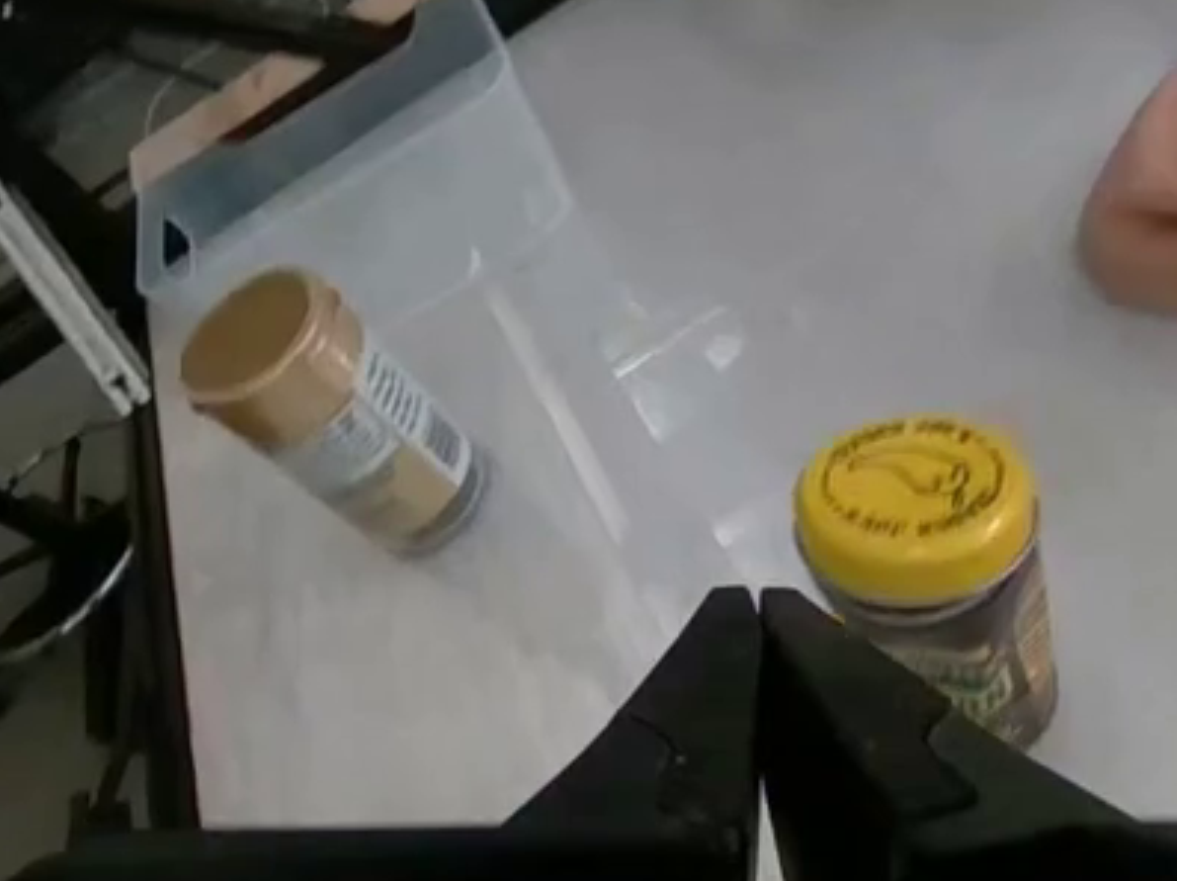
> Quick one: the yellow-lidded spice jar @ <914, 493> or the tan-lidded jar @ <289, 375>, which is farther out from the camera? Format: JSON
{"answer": "tan-lidded jar"}
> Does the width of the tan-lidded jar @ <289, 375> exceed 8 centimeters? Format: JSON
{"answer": false}
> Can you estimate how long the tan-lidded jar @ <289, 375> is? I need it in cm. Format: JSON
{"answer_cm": 11.9}
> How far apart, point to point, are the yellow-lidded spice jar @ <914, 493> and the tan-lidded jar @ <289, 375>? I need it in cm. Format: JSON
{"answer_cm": 21.1}
